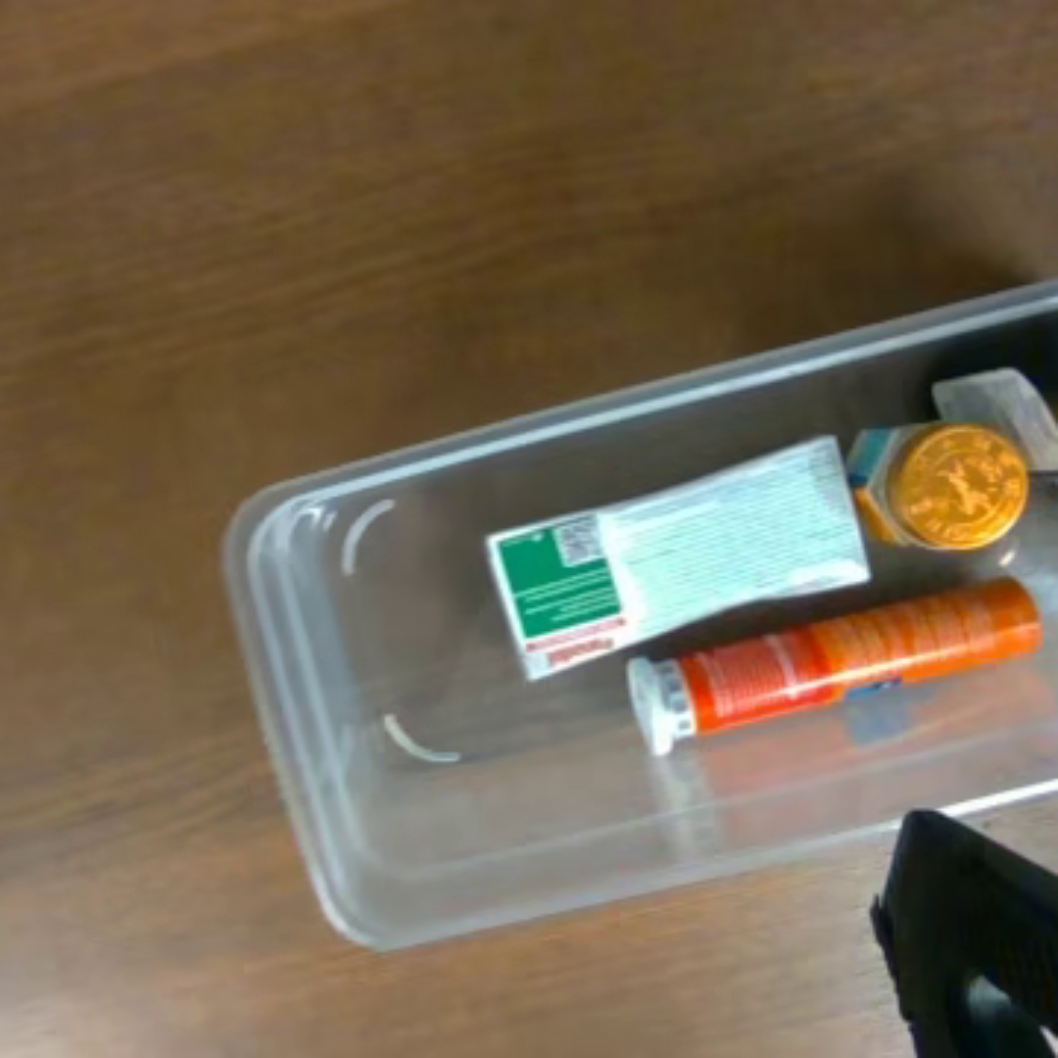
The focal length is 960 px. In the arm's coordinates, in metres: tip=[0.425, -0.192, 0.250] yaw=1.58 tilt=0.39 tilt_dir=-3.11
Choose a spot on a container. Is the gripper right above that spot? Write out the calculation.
Container: at (480, 765)
Going straight down, the gripper lands at: (437, 579)
Offset right in the picture ≈ 0.016 m
Offset up in the picture ≈ -0.070 m
Picture right, in the arm's axes = (cos(yaw), sin(yaw)) = (cos(1.58), sin(1.58)) = (-0.009, 1.000)
Picture up, in the arm's axes = (-sin(yaw), cos(yaw)) = (-1.000, -0.009)
Move = offset right × picture right + offset up × picture up = 0.016 × (-0.009, 1.000) + (-0.070) × (-1.000, -0.009) = (0.070, 0.017) m
Target = tip + move = (0.425, -0.192) + (0.070, 0.017) = (0.495, -0.175) m
Length of the move = √(0.070² + 0.017²) = 0.072 m
Lined up (within 0.02 m)? 0.072 ≥ 0.02, so no
